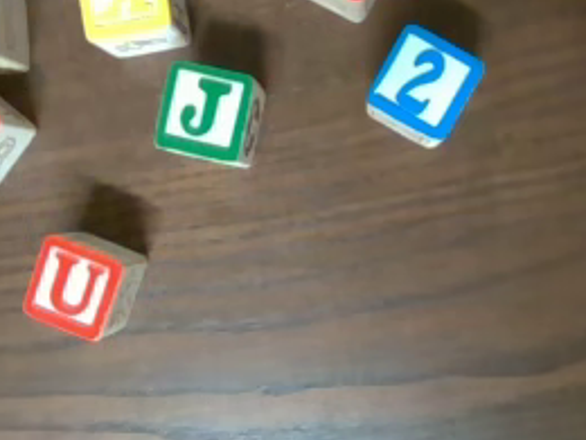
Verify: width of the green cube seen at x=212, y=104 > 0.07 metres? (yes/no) No.
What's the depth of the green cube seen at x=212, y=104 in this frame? That's 247 millimetres.
